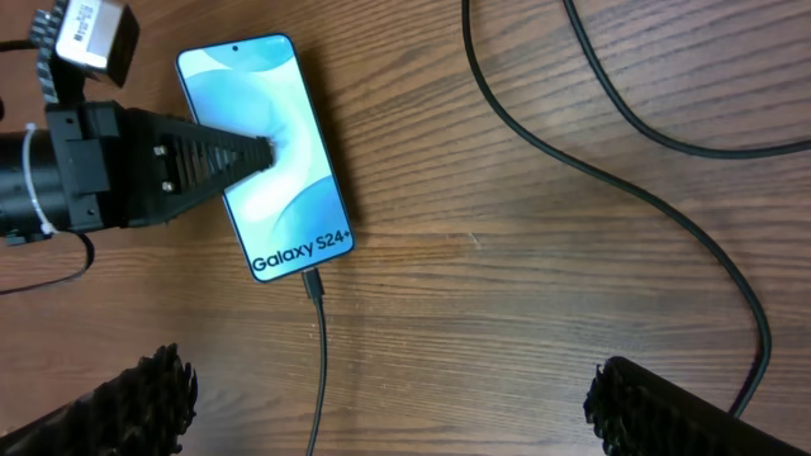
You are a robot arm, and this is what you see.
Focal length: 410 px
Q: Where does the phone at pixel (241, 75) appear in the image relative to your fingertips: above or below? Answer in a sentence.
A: In the image, the phone at pixel (241, 75) is above the fingertips.
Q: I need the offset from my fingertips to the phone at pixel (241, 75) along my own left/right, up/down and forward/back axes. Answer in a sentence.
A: Travel 10.5 centimeters left, 5.0 centimeters up and 20.7 centimeters forward.
